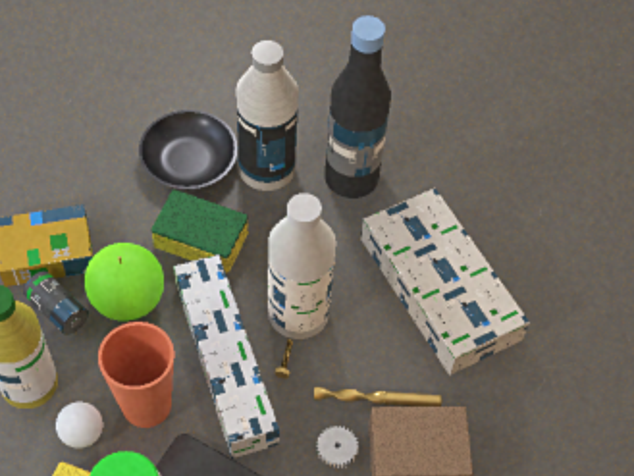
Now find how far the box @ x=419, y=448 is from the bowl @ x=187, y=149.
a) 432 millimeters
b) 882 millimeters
a

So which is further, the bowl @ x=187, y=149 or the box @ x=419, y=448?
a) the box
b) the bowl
b

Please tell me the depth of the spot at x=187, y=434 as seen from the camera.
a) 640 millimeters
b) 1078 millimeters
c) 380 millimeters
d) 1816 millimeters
b

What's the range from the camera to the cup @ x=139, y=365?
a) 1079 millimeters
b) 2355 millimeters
a

